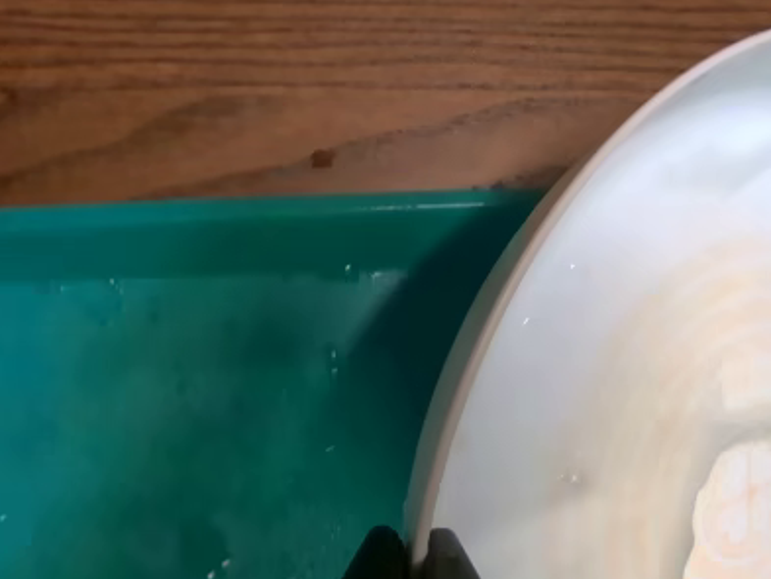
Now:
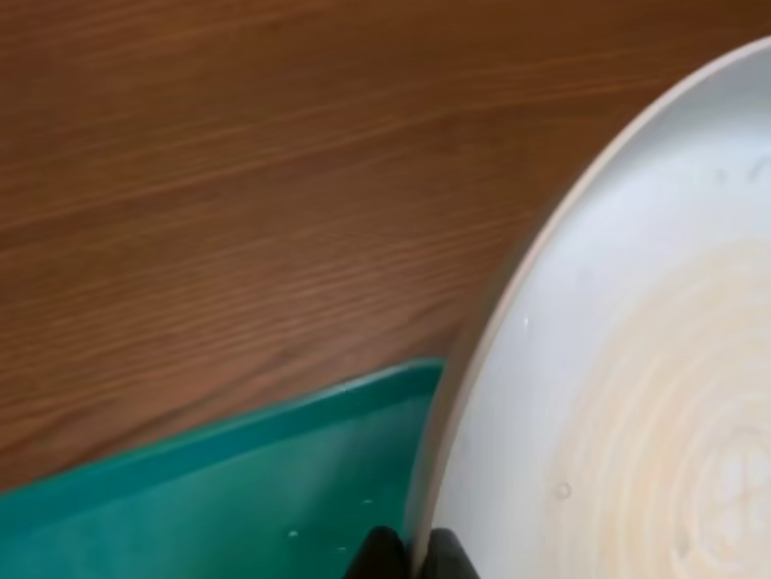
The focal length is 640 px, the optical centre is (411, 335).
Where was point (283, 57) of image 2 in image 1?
out of view
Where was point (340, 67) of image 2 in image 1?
out of view
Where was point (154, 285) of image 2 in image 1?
out of view
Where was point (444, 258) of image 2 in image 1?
out of view
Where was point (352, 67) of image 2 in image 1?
out of view
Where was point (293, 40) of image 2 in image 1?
out of view
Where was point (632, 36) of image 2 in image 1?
out of view
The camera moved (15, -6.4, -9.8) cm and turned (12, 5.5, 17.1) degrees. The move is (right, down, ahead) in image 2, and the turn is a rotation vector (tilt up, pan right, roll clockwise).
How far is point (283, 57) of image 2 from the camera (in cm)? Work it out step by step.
Match in image 1: out of view, so can't triangulate
Estimated depth ≈ 34.4 cm
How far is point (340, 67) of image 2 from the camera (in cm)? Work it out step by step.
Match in image 1: out of view, so can't triangulate
Estimated depth ≈ 34.8 cm
